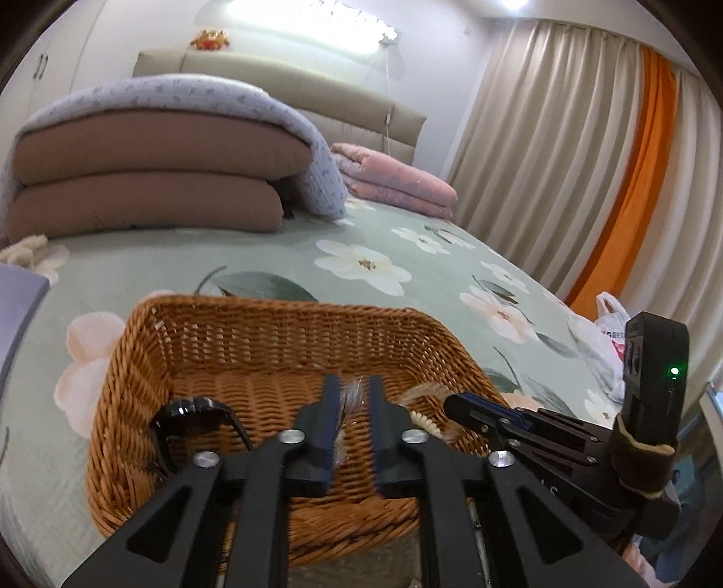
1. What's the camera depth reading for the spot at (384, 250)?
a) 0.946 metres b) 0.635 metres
b)
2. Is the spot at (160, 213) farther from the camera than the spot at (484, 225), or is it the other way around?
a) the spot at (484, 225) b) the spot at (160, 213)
a)
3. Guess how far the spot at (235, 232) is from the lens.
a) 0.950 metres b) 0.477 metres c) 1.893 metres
b)
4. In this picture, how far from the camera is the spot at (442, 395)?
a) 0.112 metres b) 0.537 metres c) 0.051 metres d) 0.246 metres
d)
